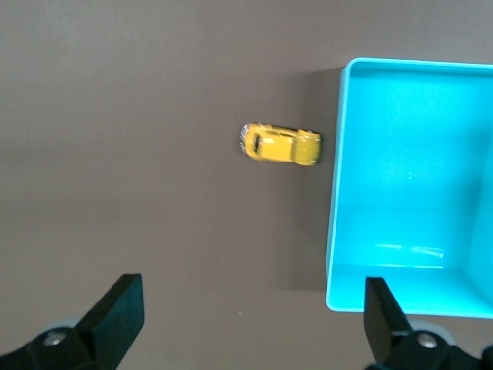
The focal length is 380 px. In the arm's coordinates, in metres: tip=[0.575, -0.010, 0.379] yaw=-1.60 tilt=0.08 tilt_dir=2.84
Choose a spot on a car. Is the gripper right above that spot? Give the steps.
Car: at (280, 146)
Going straight down, the gripper lands at: (277, 140)
Gap right in the image ≈ 0.003 m
Gap up in the image ≈ -0.008 m
Image right, in the arm's axes = (cos(yaw), sin(yaw)) = (cos(-1.60), sin(-1.60)) = (-0.029, -1.000)
Image up, in the arm's axes = (-sin(yaw), cos(yaw)) = (1.000, -0.029)
Move = gap right × image right + gap up × image up = 0.003 × (-0.029, -1.000) + (-0.008) × (1.000, -0.029) = (-0.008, -0.003) m
Goal = tip + move = (0.575, -0.010) + (-0.008, -0.003) = (0.567, -0.013) m
Distance to move = √((-0.008)² + (-0.003)²) = 0.009 m
Lined up (within 0.02 m)? 0.009 < 0.02, so yes
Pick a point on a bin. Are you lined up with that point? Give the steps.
Bin: at (336, 185)
Going straight down, the gripper lands at: (277, 140)
Gap right in the image ≈ 0.074 m
Gap up in the image ≈ -0.050 m
Image right, in the arm's axes = (cos(yaw), sin(yaw)) = (cos(-1.60), sin(-1.60)) = (-0.029, -1.000)
Image up, in the arm's axes = (-sin(yaw), cos(yaw)) = (1.000, -0.029)
Move = gap right × image right + gap up × image up = 0.074 × (-0.029, -1.000) + (-0.050) × (1.000, -0.029) = (-0.052, -0.073) m
Goal = tip + move = (0.575, -0.010) + (-0.052, -0.073) = (0.523, -0.083) m
Distance to move = √((-0.052)² + (-0.073)²) = 0.090 m
Lined up (within 0.02 m)? 0.090 ≥ 0.02, so no
